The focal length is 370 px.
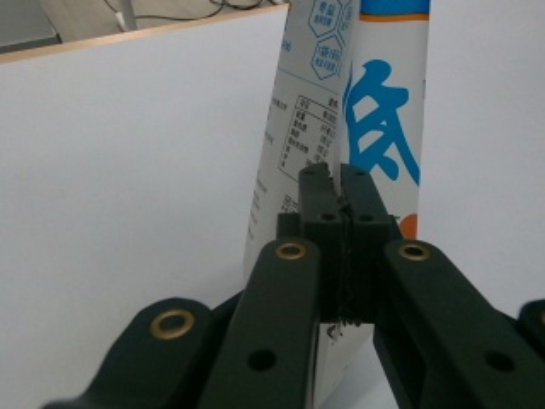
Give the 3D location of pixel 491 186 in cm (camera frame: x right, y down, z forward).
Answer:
(14.5, -1.2, 23.2)

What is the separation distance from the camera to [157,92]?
0.923 feet

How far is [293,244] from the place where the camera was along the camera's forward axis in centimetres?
8.0

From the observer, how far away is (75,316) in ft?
0.568

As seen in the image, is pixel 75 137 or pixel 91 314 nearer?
pixel 91 314

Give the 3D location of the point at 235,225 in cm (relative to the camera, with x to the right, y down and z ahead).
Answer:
(-1.9, 1.2, 20.6)

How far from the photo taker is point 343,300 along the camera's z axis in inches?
3.45

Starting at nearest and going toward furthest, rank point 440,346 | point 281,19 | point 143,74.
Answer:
1. point 440,346
2. point 143,74
3. point 281,19

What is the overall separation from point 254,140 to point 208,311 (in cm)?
19.5

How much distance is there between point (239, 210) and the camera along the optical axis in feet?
0.697

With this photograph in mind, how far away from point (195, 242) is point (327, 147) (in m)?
0.108

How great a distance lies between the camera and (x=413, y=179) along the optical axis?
122mm

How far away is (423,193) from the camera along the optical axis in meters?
0.226

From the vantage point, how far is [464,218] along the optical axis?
0.703ft

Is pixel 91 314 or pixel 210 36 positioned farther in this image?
pixel 210 36
